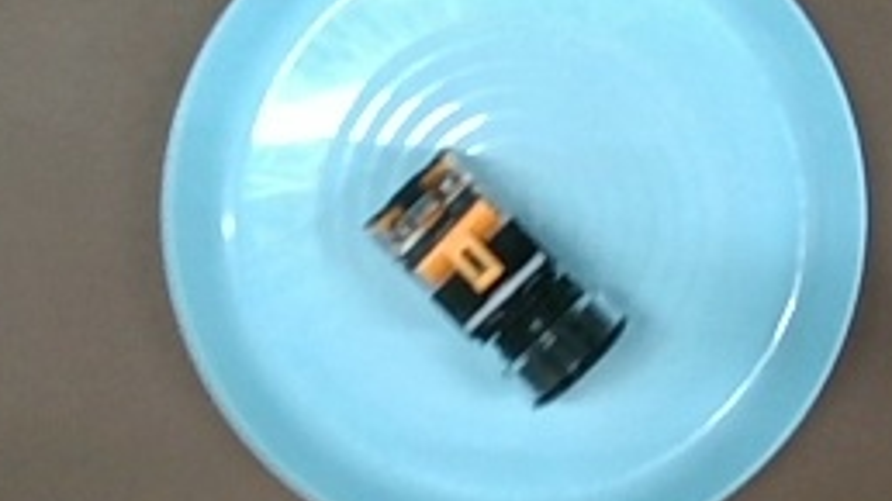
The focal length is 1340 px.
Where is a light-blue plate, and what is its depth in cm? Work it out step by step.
Position in the image: (547, 22)
Endpoints: (164, 214), (866, 214)
Span in the image = 866 - 164 = 702 px
Actual span ≈ 18.8 cm
Distance from the camera = focal length · actual span / span in the image = 1340 · 18.8 / 702 = 35.9 cm
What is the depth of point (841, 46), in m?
0.37
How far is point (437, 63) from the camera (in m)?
0.36
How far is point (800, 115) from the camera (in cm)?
36.0
